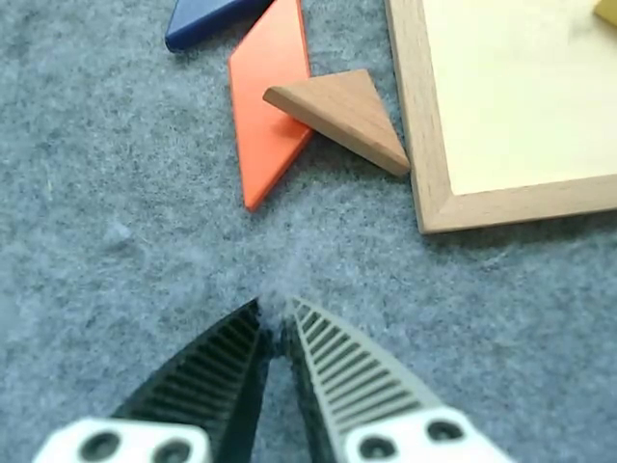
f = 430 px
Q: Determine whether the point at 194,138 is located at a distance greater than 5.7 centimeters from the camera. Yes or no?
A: yes
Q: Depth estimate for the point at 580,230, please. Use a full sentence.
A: In this image, the depth of the point at 580,230 is roughly 12.8 centimeters.
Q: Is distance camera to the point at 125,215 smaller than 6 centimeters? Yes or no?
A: no
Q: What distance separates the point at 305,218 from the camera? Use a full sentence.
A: In camera coordinates, the point at 305,218 has a depth of 13.5 centimeters.
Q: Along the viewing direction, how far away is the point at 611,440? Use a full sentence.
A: From the viewpoint of this photo, the point at 611,440 is 12.1 centimeters away.
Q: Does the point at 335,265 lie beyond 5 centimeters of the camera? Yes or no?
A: yes
